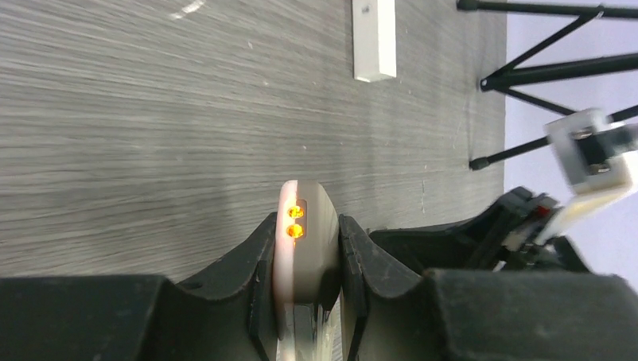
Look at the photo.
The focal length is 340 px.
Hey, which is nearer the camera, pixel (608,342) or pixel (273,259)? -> Pixel (608,342)
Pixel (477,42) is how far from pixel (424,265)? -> 0.443 metres
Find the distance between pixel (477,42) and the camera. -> 0.546 metres
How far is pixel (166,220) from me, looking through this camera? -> 0.176 metres
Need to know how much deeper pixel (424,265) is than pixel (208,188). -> 0.058 metres
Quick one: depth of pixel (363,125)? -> 0.310 metres
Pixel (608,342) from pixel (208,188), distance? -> 0.185 metres
